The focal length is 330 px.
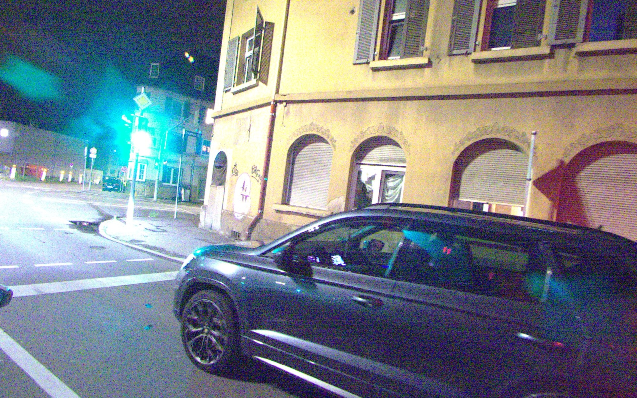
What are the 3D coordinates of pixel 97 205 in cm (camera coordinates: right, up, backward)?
(-1145, 14, -1684)

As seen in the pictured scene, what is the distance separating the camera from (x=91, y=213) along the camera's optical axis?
43.8ft

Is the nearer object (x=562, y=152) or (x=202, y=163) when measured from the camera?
(x=562, y=152)

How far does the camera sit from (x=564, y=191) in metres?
5.92

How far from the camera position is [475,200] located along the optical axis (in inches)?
261

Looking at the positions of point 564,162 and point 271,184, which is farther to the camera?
point 271,184

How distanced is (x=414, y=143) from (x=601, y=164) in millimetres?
3216

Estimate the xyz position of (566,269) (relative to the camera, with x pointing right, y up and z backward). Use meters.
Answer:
(1.37, -0.33, -1.82)

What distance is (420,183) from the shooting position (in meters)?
6.89

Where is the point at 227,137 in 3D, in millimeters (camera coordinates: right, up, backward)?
(-3060, 2249, -10854)

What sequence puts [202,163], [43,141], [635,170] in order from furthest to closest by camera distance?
[43,141] → [202,163] → [635,170]

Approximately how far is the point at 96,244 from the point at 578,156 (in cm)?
1009

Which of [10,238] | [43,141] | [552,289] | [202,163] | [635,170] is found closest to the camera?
[552,289]

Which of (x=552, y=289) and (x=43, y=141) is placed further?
(x=43, y=141)

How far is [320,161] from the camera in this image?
8.26 m

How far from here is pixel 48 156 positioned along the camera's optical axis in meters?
62.5

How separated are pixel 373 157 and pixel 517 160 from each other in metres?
2.88

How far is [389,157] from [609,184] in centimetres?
391

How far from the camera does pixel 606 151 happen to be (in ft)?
18.6

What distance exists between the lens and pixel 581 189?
5.82m

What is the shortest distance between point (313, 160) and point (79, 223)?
25.7 feet

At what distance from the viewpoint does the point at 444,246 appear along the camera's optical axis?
86.1 inches

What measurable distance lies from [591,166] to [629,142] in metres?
0.61
